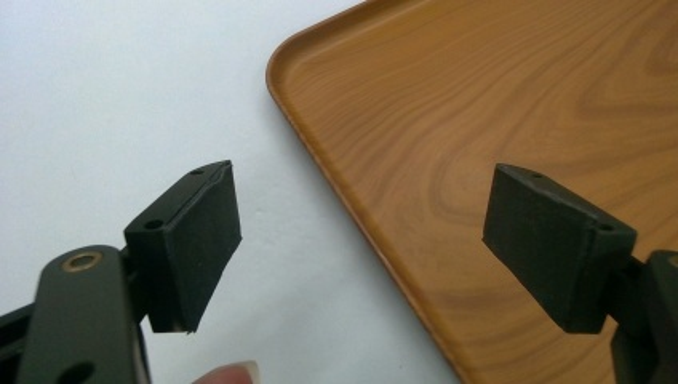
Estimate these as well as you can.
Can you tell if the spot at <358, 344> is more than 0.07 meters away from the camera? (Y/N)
Y.
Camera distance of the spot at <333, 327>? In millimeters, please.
Approx. 142 millimeters.
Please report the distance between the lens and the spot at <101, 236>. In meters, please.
Approx. 0.168 meters.
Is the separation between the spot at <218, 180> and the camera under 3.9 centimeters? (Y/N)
N.
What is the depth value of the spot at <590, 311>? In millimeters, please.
Approx. 76 millimeters.
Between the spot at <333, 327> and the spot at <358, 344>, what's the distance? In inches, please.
Approx. 0.5 inches.
